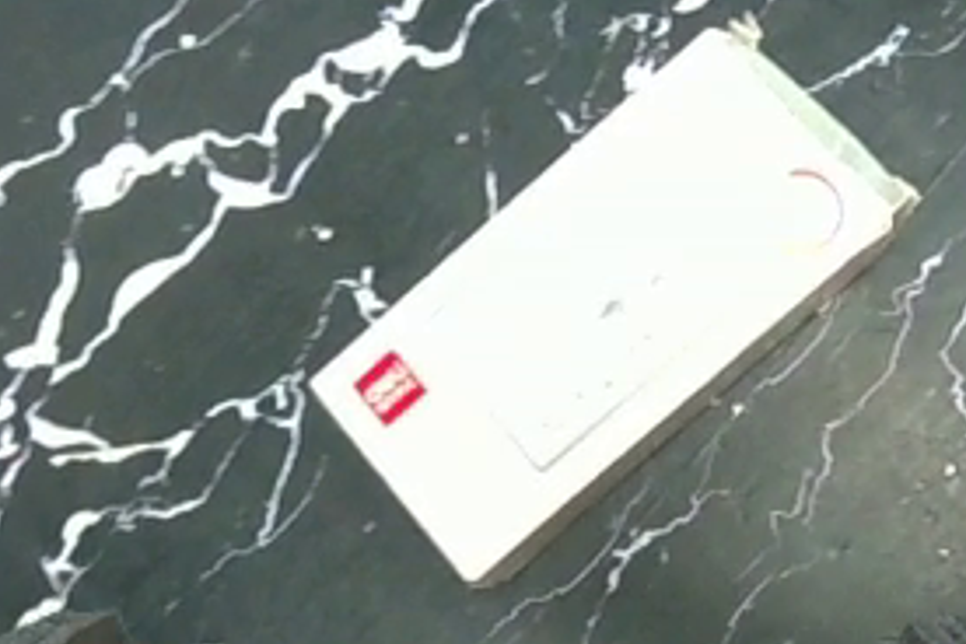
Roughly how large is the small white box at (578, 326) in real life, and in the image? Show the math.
Physical span ~ 11.4 cm
Endpoints: (394, 487), (824, 112)
Span in the image = sqrt((824 - 394)**2 + (487 - 112)**2) = 571 px
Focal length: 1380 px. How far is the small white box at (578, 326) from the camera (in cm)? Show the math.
Depth = focal length * physical span / span in the image = 1380 * 11.4 / 571 = 27.6 cm
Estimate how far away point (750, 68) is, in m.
0.274
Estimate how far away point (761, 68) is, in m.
0.275
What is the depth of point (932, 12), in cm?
30.4
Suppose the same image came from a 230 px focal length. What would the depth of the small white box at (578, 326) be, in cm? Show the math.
Depth = focal length * physical span / span in the image = 230 * 11.4 / 571 = 4.6 cm
